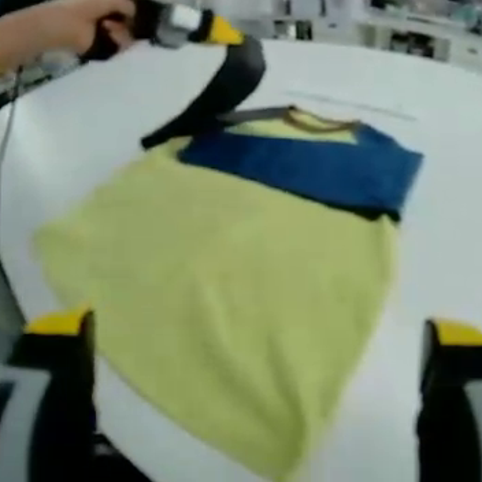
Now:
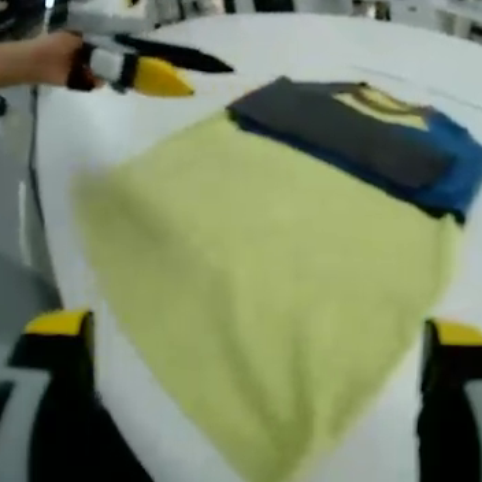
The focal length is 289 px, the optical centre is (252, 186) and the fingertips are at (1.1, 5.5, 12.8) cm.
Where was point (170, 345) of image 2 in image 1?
[152, 362]
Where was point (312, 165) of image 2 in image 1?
[252, 187]
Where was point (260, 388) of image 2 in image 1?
[247, 387]
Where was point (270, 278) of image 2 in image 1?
[233, 292]
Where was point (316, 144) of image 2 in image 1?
[253, 168]
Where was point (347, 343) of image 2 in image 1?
[315, 340]
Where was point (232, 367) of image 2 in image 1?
[216, 373]
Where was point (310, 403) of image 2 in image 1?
[296, 392]
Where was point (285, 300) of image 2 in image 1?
[251, 309]
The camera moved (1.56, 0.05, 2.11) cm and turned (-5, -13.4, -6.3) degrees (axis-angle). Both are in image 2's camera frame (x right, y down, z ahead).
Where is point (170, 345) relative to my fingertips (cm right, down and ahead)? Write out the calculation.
Same point in image 1: (152, 362)
Lens distortion: too large to triangulate
Depth by eye ≈ 17.1 cm
Right of the camera ≈ -5.6 cm
Down from the camera ≈ 10.9 cm
Offset = (right, down, depth) - fingertips = (-5.6, 10.9, 17.1) - (1.1, 5.5, 12.8) = (-6.7, 5.4, 4.3) cm
Would the fingertips close on that exact spot? no
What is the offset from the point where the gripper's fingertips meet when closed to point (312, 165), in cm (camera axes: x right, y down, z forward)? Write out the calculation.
Same point in image 1: (252, 187)
Lens distortion: small
Corrected for the turn = (252, 187) rotated by (5, 13.4, 6.3) degrees = (322, 165)
Disparity in x = 322 - 312 = 10 px
Pixels from centre = 322 - 252 = 70 px
Depth = (focal length × move right - pixels from centre × move ahead) / disparity = (289 × 1.56 - 70 × 2.11) / 10 = (450.84 - 147.7) / 10 = 303.14 / 10 = 30.3 cm
Right of the camera ≈ 6.5 cm
Down from the camera ≈ -2.3 cm
Offset = (right, down, depth) - fingertips = (6.5, -2.3, 30.3) - (1.1, 5.5, 12.8) = (5.4, -7.8, 17.5) cm
Would the fingertips close on that exact spot? no
